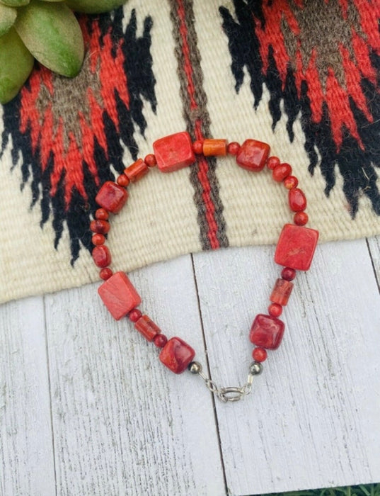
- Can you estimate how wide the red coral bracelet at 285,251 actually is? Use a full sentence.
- Edge to edge, the red coral bracelet at 285,251 spans 6.2 centimeters.
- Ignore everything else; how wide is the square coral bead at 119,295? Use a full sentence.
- The square coral bead at 119,295 is approximately 1.1 centimeters in width.
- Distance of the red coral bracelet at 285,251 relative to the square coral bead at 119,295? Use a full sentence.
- The distance from the square coral bead at 119,295 to the red coral bracelet at 285,251 is 4.8 centimeters.
